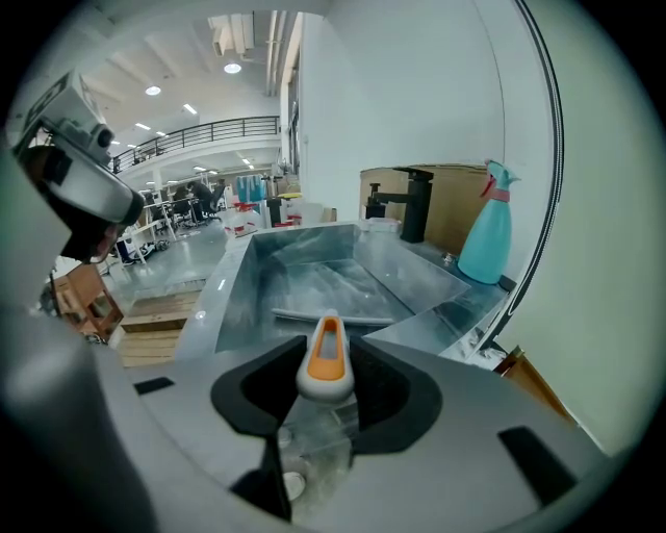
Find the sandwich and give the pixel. No sandwich in view, so I can't say.
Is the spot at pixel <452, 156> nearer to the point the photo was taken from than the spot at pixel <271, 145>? yes
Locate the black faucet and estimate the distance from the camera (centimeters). <416, 203>, 32.4 cm
